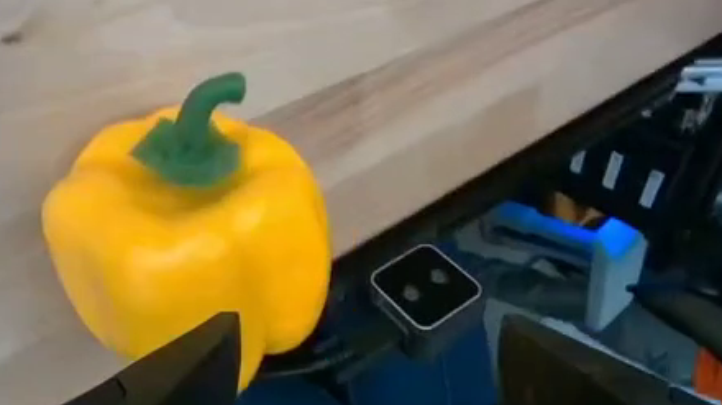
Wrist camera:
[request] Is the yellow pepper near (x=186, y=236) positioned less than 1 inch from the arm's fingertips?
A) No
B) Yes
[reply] A
